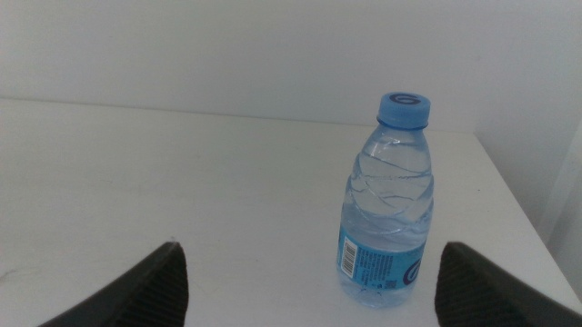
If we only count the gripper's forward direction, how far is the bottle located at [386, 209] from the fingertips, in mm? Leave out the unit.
142

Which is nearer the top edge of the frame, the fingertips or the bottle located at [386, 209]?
the bottle located at [386, 209]

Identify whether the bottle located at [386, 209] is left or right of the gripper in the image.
right

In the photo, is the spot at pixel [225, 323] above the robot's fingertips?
no

